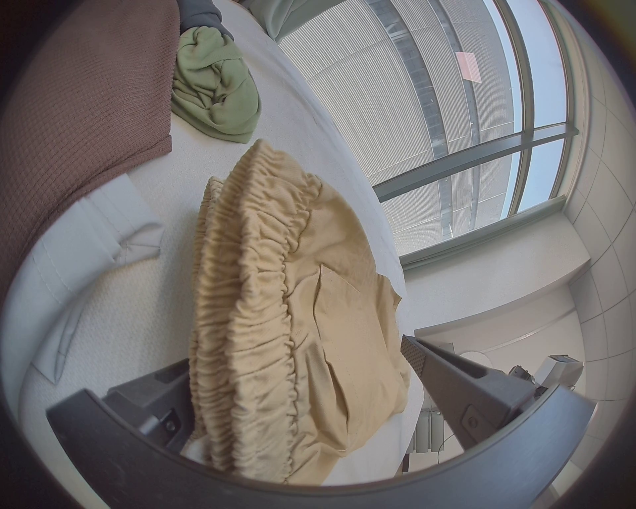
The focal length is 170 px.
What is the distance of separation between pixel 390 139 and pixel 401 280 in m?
0.995

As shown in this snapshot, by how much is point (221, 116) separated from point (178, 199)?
7.7 centimetres

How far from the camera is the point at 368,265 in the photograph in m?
0.202

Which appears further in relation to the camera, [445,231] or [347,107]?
[445,231]

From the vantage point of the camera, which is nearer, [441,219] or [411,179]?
[411,179]

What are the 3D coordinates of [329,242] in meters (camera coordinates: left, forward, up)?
(-0.008, 0.111, 0.008)

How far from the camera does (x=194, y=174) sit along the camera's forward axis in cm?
9.0

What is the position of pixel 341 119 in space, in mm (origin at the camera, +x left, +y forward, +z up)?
(-154, 940, 891)

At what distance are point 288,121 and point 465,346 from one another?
2792 millimetres

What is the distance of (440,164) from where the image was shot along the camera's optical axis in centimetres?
110.6

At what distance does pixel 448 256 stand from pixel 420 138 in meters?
1.348

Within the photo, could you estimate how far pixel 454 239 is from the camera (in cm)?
161.4

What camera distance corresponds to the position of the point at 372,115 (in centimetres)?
90.4

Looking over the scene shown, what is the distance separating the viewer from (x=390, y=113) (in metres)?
0.880

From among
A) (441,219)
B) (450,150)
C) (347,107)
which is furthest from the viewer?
(441,219)

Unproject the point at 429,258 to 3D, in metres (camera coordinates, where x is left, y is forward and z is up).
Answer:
(-1.307, 1.797, -0.038)

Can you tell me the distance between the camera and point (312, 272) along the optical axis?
0.365ft

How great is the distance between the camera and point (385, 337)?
0.279 m

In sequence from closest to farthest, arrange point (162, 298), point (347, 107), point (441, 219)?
point (162, 298) < point (347, 107) < point (441, 219)

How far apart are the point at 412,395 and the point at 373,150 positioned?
1.451 m

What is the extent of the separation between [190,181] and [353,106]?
4.003 ft

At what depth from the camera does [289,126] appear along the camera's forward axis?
9.02 inches

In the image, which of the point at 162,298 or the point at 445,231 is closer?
the point at 162,298
